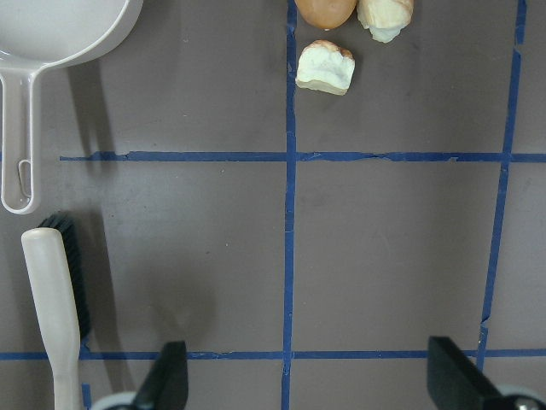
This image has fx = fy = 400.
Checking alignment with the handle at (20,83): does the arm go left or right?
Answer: left
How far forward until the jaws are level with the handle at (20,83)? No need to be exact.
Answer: 21 cm
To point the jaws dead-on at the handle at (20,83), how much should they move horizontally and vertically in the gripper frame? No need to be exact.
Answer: left: 24 cm, then up: 14 cm
